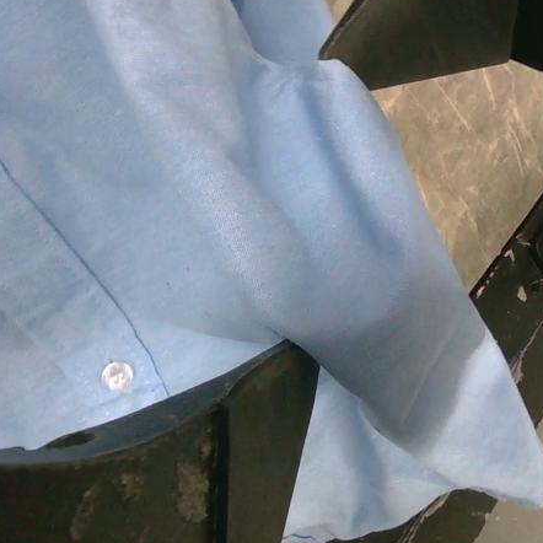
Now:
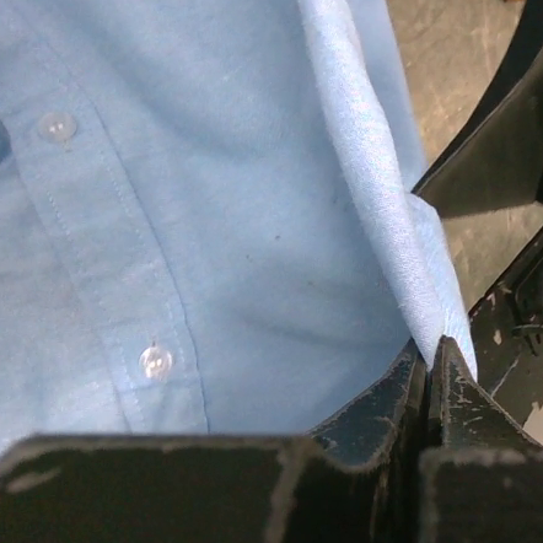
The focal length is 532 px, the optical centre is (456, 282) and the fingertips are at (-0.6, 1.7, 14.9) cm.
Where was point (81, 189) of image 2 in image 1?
[2, 239]
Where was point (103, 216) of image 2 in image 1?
[31, 260]
